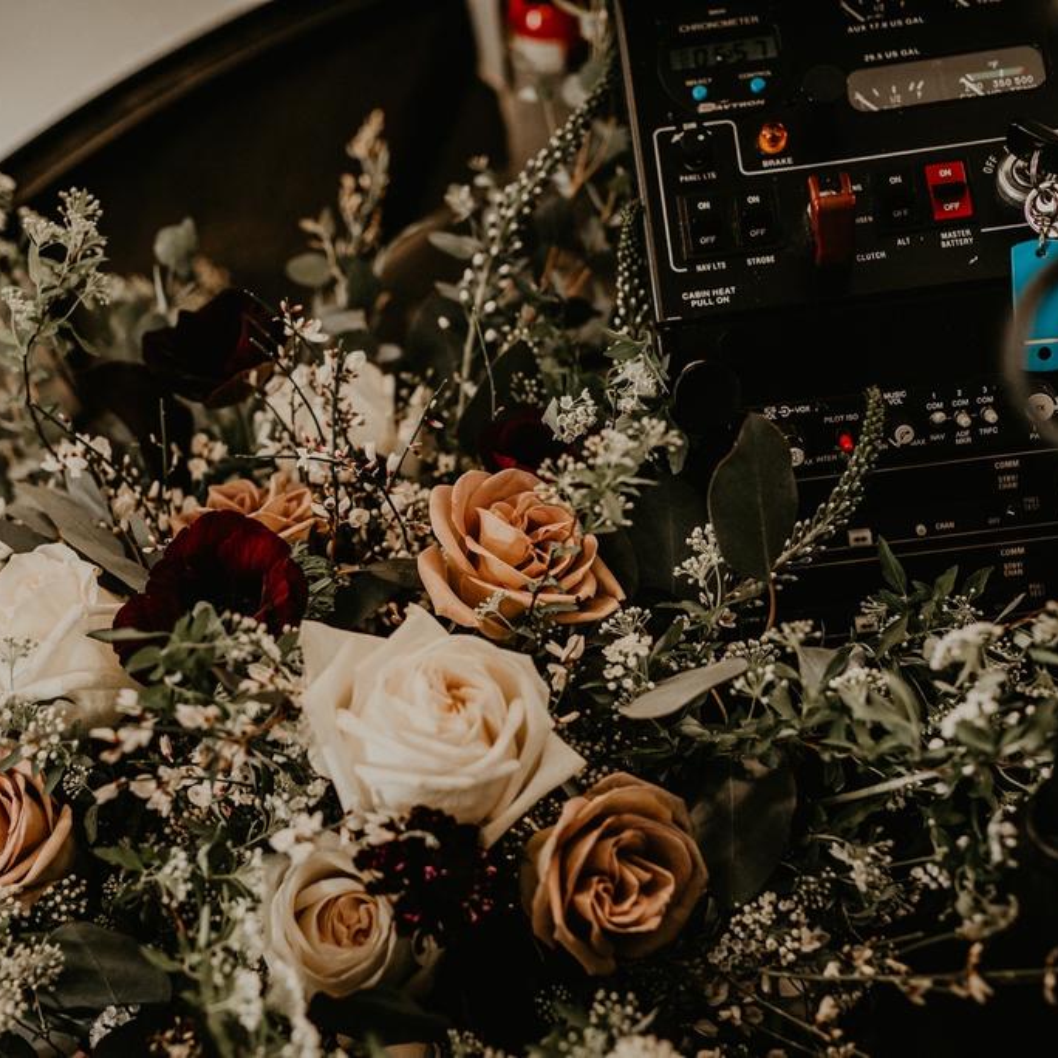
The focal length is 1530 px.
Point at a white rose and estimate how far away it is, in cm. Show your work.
Position in the image: (430, 724)
Edge pixels: (307, 676), (569, 775)
Apparent size = √((569 - 307)² + (775 - 676)²) = 280 px
True size ≈ 8.9 cm
Distance from the camera = focal length × true size / apparent size = 1530 × 8.9 / 280 = 48.6 cm
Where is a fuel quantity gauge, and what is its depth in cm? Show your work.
Position in the image: (945, 78)
Edge pixels: (845, 90), (1044, 67)
Apparent size = √((1044 - 845)² + (90 - 67)²) = 200 px
True size ≈ 8.1 cm
Distance from the camera = focal length × true size / apparent size = 1530 × 8.1 / 200 = 62.0 cm
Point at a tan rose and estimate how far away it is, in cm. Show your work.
Position in the image: (512, 554)
Edge pixels: (432, 522), (619, 599)
Apparent size = √((619 - 432)² + (599 - 522)²) = 202 px
True size ≈ 7.1 cm
Distance from the camera = focal length × true size / apparent size = 1530 × 7.1 / 202 = 53.8 cm
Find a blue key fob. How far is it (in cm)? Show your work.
Position in the image: (1049, 307)
Edge pixels: (1035, 240), (1054, 370)
Apparent size = √((1054 - 1035)² + (370 - 240)²) = 131 px
True size ≈ 5.1 cm
Distance from the camera = focal length × true size / apparent size = 1530 × 5.1 / 131 = 59.6 cm
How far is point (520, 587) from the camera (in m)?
0.532
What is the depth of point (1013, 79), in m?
0.614
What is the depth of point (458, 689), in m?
0.492
